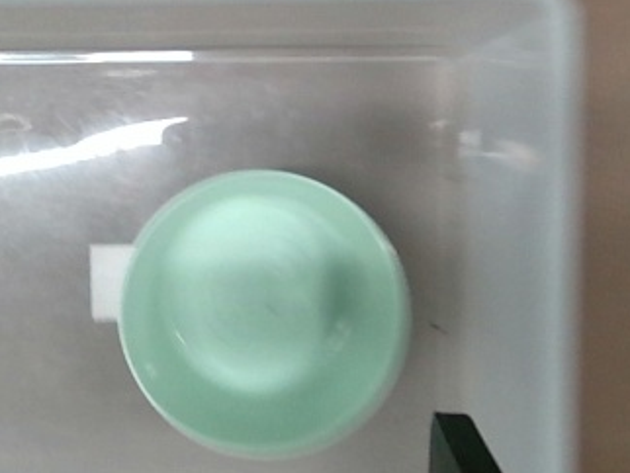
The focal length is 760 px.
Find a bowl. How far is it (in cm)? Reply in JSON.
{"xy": [265, 313], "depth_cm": 36.5}
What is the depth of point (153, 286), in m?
0.355
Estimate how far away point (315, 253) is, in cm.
36.4
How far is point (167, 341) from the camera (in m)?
0.361
